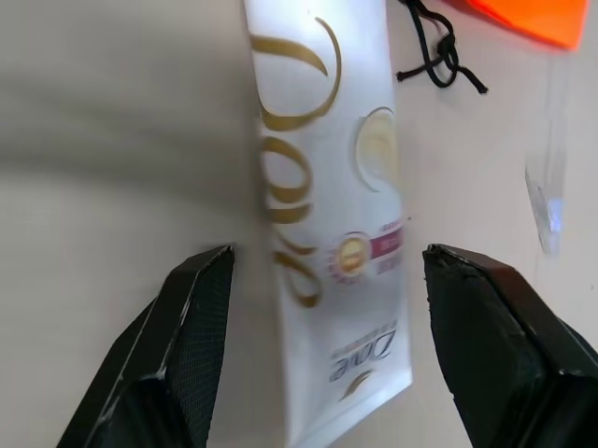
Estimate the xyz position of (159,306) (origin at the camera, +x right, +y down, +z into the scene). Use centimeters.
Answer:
(-2.6, 1.6, 7.2)

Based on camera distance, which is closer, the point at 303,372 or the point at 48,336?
the point at 48,336

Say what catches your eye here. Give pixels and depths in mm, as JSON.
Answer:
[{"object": "white tube", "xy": [327, 214], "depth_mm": 103}]

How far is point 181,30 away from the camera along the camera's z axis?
8.9 cm

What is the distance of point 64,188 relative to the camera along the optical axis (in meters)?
0.079

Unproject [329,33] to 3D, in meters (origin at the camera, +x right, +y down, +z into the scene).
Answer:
(0.009, -0.049, 0.095)

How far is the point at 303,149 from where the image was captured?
98 millimetres

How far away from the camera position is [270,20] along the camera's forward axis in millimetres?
93

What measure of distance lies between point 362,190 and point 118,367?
0.250 feet

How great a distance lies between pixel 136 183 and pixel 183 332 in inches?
1.55

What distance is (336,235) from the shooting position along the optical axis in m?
0.105

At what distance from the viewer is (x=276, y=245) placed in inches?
4.05

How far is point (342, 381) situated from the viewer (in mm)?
114

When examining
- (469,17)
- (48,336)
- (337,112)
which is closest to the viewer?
(48,336)

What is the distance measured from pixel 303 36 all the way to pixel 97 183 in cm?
6.1

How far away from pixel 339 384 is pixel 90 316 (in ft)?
0.241

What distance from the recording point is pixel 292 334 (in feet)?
0.343

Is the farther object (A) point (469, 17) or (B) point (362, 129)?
(A) point (469, 17)
